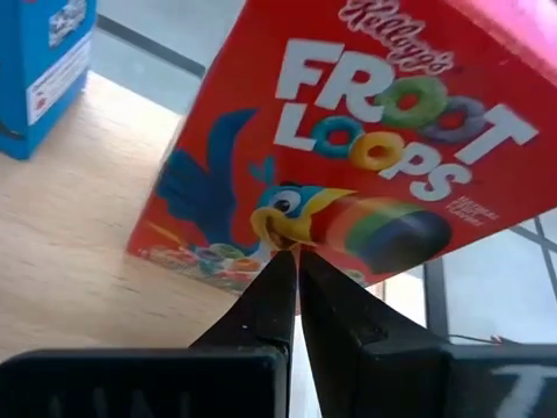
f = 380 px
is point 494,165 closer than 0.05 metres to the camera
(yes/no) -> No
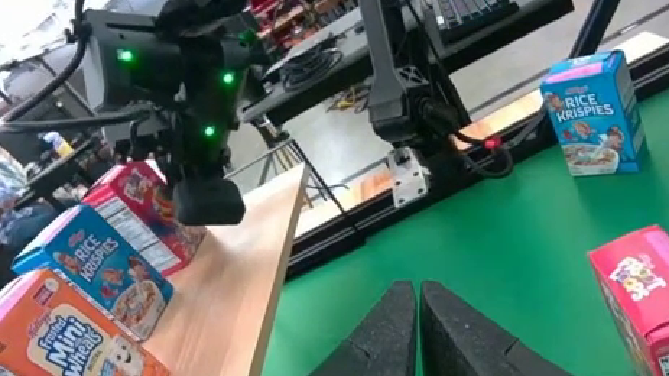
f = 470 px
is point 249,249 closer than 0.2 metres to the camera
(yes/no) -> No
